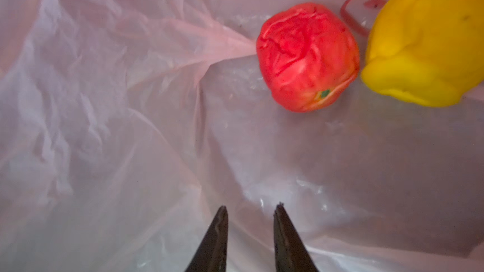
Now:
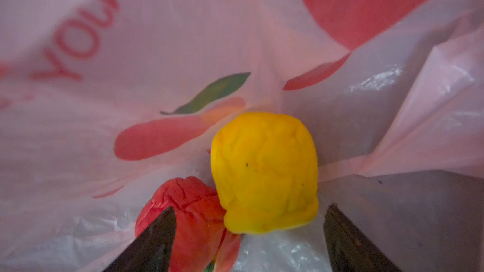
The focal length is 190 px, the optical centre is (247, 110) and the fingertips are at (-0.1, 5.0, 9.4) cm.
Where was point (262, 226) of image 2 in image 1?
[432, 80]
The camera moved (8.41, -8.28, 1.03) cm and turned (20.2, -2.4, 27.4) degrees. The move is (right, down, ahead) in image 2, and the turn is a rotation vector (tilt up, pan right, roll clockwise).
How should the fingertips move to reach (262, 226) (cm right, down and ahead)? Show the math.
In image 1: (432, 80)
Lens distortion: small
Without the rotation = (432, 80) rotated by (-20.2, 2.4, -27.4) degrees = (415, 63)
Disparity in y = 63 - 226 = -163 px
Pixels from centre = 63 - 110 = -47 px
Depth = (focal length * move down - pixels from centre * move ahead) / disparity = (190 * (-8.28) - (-47) * 1.03) / (-163) = (-1573.2 - (-48.41)) / (-163) = -1524.79 / (-163) = 9.4 cm
Right of the camera ≈ 0.7 cm
Down from the camera ≈ 5.3 cm
From the fingertips = (right, down, depth) - fingertips = (0.7, 5.3, 9.4) - (-0.1, 5.0, 9.4) = (0.8, 0.3, 0.0) cm
Between the fingers? yes
